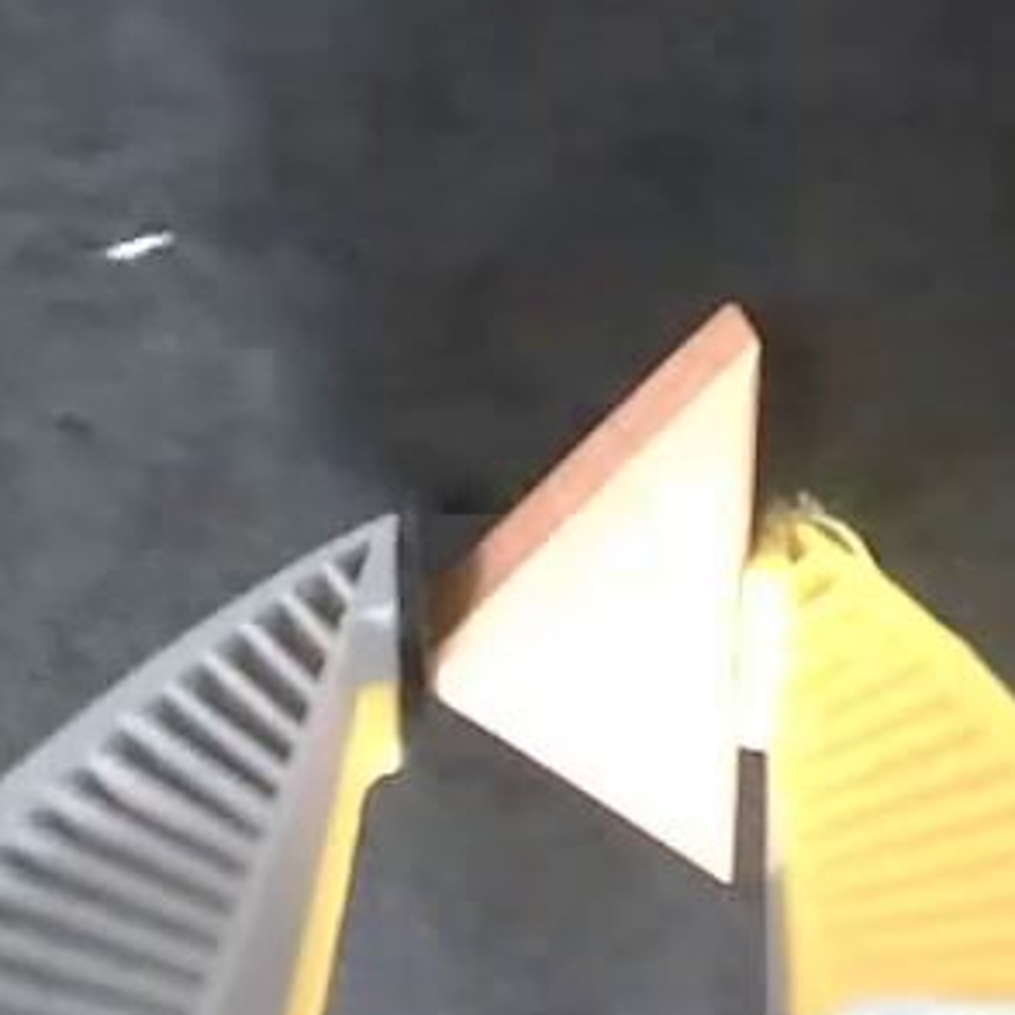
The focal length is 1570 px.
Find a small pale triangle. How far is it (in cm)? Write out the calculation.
Location: (636, 595)
Endpoints: (461, 580), (741, 596)
Apparent span = sqrt((741 - 461)^2 + (596 - 580)^2) = 280 px
Physical span: about 2.0 cm
Distance = focal length * physical span / apparent span = 1570 * 2.0 / 280 = 11.2 cm
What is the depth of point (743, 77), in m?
0.10
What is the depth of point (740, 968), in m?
0.14
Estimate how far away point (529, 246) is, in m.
0.11
